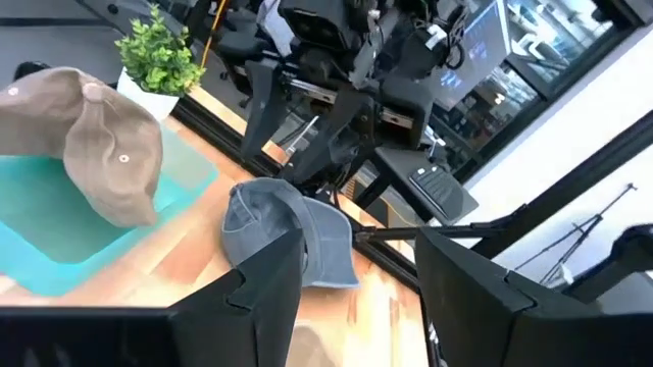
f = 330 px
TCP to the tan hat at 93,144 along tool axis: 20.4 cm.
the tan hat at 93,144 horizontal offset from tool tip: Left by 23.2 cm.
